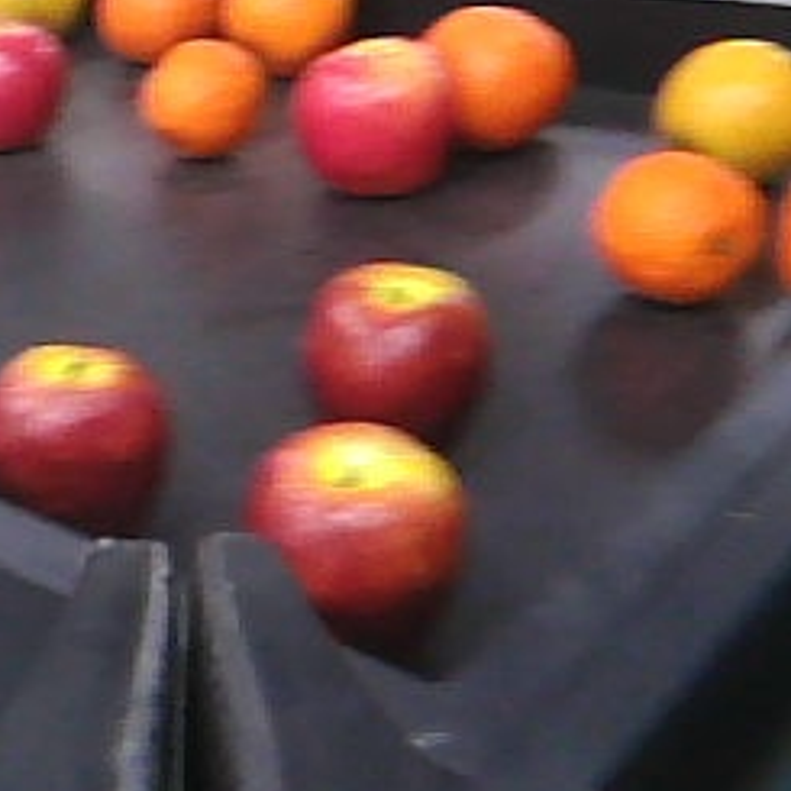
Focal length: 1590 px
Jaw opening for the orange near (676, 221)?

I'd estimate 7.4 centimetres.

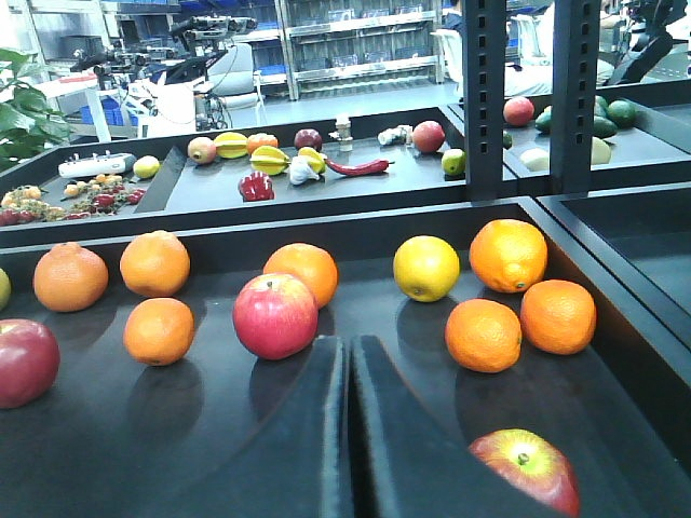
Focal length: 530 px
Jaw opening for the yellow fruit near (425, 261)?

I'd estimate 8.2 centimetres.

